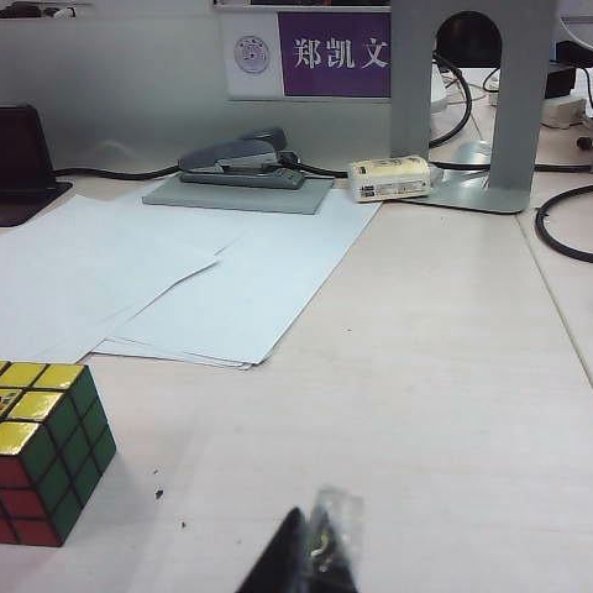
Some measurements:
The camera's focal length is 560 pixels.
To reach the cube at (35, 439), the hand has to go left.
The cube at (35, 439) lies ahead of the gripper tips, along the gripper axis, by 3.9in.
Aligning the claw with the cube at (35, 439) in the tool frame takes 4.9in to the left and 3.4in down.
